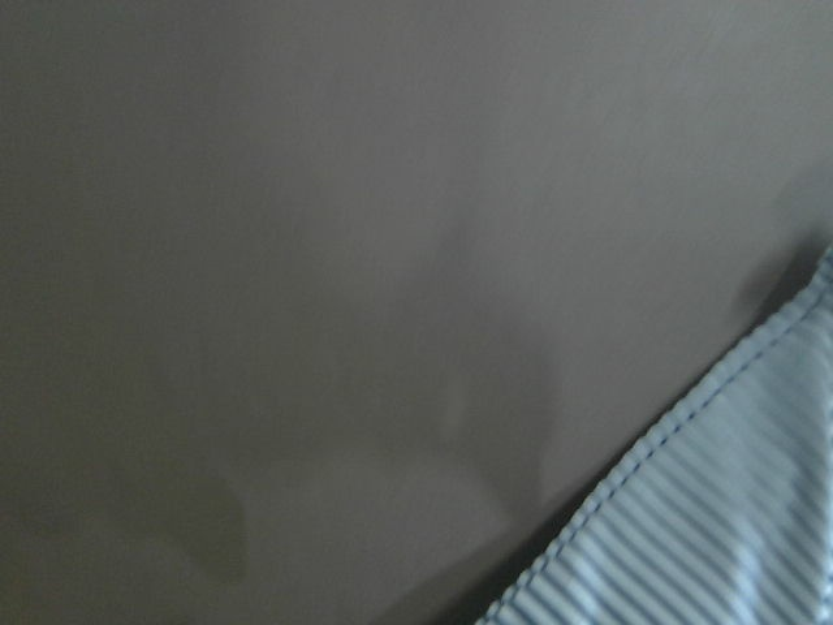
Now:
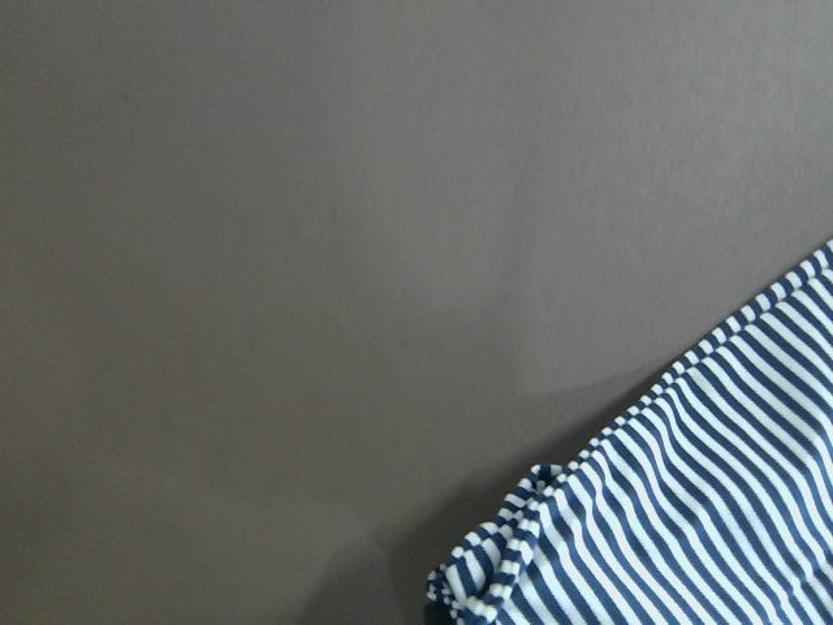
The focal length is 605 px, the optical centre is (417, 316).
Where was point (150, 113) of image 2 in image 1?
out of view
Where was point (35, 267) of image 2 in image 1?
out of view
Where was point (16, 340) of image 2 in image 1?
out of view
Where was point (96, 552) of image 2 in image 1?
out of view
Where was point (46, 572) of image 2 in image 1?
out of view
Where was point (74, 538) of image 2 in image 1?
out of view
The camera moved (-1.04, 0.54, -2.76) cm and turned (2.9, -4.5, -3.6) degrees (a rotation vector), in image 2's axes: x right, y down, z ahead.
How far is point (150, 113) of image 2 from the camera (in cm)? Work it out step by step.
Match in image 1: out of view, so can't triangulate
Depth by eye: about 19.2 cm
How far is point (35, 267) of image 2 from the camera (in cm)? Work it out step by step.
Match in image 1: out of view, so can't triangulate
Depth by eye: about 18.7 cm
